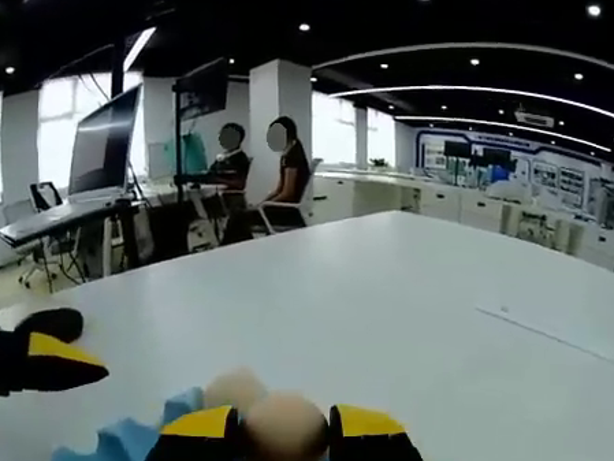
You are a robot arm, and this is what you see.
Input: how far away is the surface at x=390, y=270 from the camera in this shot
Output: About 46.4 centimeters.
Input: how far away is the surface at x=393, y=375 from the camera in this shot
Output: About 21.4 centimeters.
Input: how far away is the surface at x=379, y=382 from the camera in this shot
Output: About 20.7 centimeters.
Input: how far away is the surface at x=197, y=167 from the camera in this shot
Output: About 161.1 centimeters.
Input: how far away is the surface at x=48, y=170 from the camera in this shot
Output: About 288.2 centimeters.
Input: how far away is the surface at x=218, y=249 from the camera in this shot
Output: About 55.4 centimeters.
